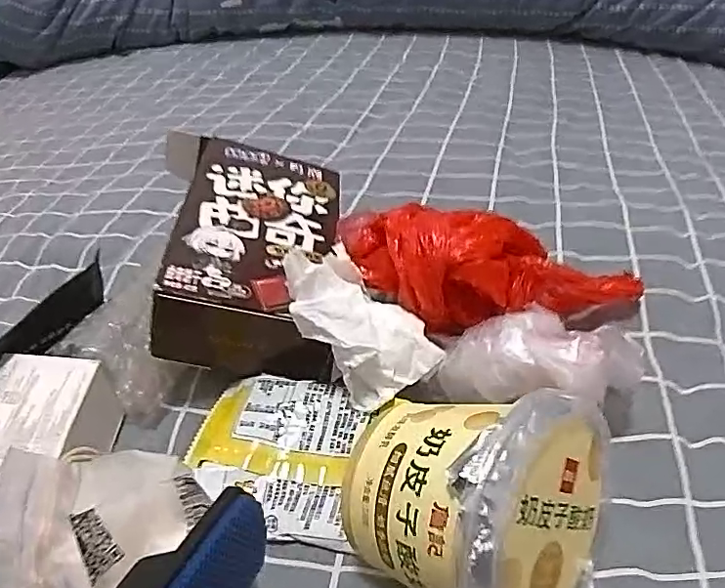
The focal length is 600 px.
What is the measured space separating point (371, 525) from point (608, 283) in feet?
0.627

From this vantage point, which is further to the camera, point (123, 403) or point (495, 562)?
point (123, 403)

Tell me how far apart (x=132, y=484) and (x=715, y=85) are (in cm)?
79.5

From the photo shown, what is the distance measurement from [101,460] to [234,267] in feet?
0.360

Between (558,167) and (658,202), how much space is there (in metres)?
0.094

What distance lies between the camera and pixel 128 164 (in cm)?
55.8

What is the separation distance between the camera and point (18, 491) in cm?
21.4

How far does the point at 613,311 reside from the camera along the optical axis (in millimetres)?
317

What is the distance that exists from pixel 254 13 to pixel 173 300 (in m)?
0.761

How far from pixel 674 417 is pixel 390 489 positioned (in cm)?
16.0

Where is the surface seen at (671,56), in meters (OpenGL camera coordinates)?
(0.437, 0.365, -0.760)

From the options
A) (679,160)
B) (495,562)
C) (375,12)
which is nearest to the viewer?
(495,562)

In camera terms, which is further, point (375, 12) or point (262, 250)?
point (375, 12)

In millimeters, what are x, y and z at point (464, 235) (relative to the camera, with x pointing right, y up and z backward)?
(46, 27, -273)

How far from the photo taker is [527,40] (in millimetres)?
815

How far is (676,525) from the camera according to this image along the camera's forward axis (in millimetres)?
208

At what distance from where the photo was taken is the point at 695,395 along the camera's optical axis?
26.5 centimetres

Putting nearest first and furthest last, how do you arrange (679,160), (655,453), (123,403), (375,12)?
1. (655,453)
2. (123,403)
3. (679,160)
4. (375,12)

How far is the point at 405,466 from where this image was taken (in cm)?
17.8

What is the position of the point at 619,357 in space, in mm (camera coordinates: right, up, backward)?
(107, -27, -234)

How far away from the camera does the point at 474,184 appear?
0.458 meters

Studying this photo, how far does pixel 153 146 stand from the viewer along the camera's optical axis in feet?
1.946

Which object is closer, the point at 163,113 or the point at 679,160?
the point at 679,160
